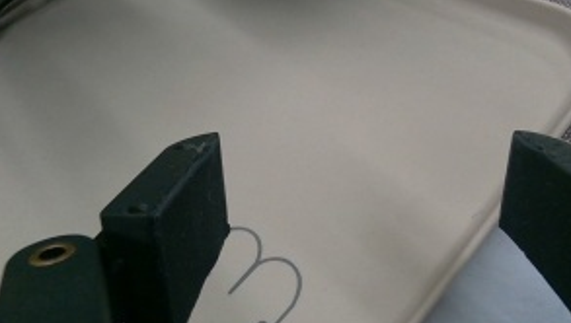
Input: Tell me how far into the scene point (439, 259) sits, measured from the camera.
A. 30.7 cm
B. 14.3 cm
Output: B
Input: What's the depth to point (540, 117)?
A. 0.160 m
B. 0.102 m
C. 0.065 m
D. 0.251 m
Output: A
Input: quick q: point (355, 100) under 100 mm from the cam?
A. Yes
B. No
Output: B
